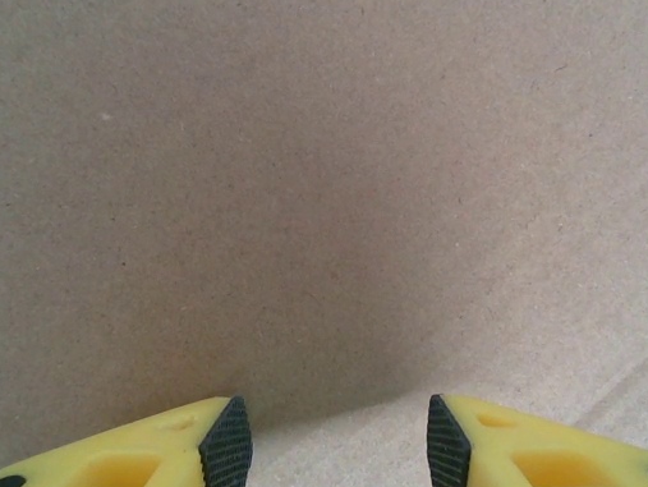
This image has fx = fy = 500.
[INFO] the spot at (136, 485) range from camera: 70 mm
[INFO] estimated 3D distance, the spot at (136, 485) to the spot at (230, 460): 17 mm
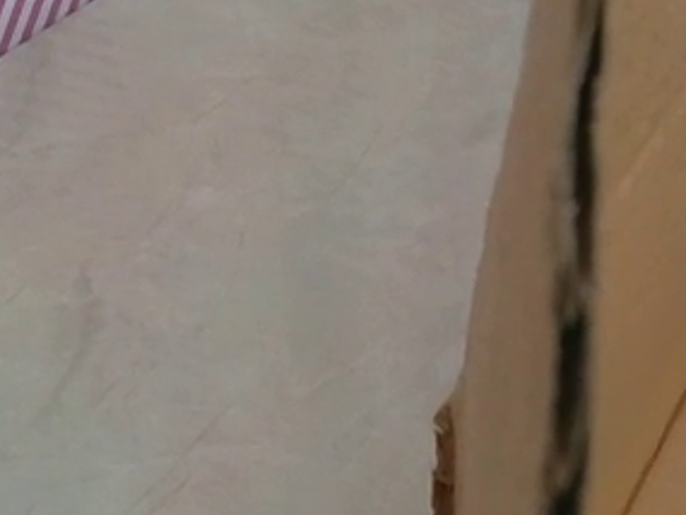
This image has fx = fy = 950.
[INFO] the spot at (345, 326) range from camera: 335 mm
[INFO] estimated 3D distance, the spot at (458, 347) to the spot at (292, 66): 157 mm
